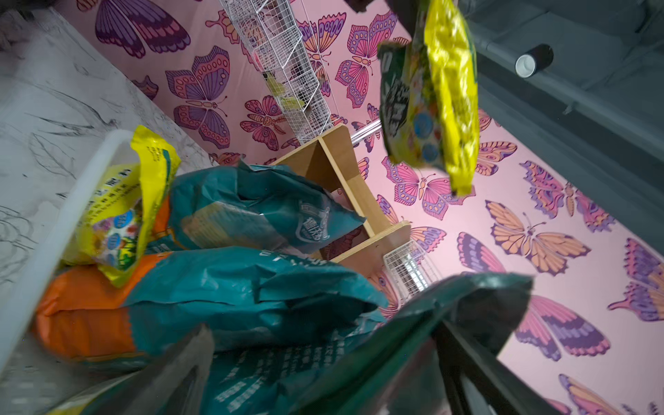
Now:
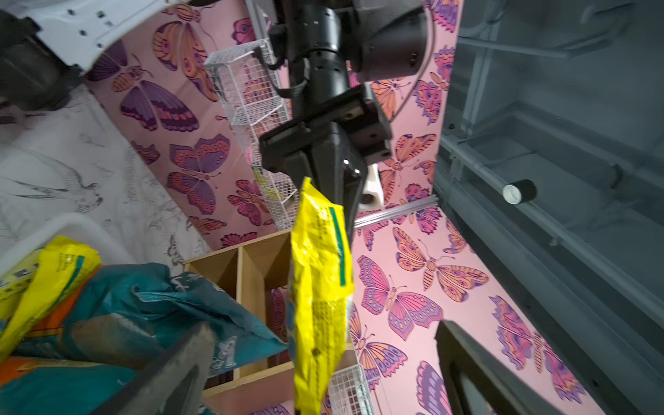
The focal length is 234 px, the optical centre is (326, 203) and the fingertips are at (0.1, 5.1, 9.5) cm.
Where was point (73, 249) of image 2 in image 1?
[156, 143]
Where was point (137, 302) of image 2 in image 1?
[235, 188]
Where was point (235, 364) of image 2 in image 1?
[329, 237]
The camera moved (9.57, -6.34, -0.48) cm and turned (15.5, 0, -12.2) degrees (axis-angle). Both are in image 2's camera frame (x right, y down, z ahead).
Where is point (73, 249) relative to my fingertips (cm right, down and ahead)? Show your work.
Same point in image 1: (156, 143)
Lens distortion: small
Without the rotation = (156, 143) rotated by (-15.5, 0, 12.2) degrees = (174, 175)
Parallax in x = 174 - 73 = 101 px
Pixels from centre = 174 - 326 = -152 px
Depth = (focal length · move right - pixels from centre · move ahead) / parallax = (234 · 9.57 - (-152) · (-0.48)) / 101 = (2239.38 - 72.96) / 101 = 2166.42 / 101 = 21.4 cm
Right of the camera ≈ -23.2 cm
Down from the camera ≈ 4.0 cm
Offset = (right, down, depth) - fingertips = (-23.2, 4.0, 21.4) - (0.1, 5.1, 9.5) = (-23.3, -1.1, 11.9) cm
Between the fingers? no
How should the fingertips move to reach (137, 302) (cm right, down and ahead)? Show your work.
Same point in image 1: (235, 188)
Lens distortion: small
Without the rotation = (235, 188) rotated by (-15.5, 0, 12.2) degrees = (233, 232)
Parallax in x = 233 - 137 = 96 px
Pixels from centre = 233 - 326 = -93 px
Depth = (focal length · move right - pixels from centre · move ahead) / parallax = (234 · 9.57 - (-93) · (-0.48)) / 96 = (2239.38 - 44.64) / 96 = 2194.74 / 96 = 22.9 cm
Right of the camera ≈ -18.5 cm
Down from the camera ≈ 9.0 cm
Offset = (right, down, depth) - fingertips = (-18.5, 9.0, 22.9) - (0.1, 5.1, 9.5) = (-18.6, 3.9, 13.4) cm
Between the fingers? no
